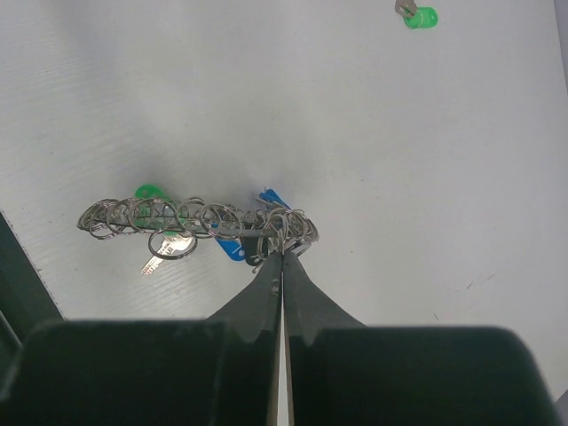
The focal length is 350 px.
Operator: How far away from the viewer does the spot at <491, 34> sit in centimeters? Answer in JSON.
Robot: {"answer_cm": 43.6}
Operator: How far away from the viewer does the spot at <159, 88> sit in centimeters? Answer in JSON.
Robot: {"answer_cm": 28.0}
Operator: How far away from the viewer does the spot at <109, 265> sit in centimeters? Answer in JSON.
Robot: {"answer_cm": 27.6}
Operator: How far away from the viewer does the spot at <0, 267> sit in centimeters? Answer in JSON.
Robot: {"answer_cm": 24.6}
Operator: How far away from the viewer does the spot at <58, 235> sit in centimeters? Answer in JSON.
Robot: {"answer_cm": 25.9}
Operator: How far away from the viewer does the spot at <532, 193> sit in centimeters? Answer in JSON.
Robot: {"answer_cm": 50.0}
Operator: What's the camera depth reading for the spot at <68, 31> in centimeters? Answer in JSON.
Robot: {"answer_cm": 25.1}
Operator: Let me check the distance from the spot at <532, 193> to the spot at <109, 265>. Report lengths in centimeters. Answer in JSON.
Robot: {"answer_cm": 55.5}
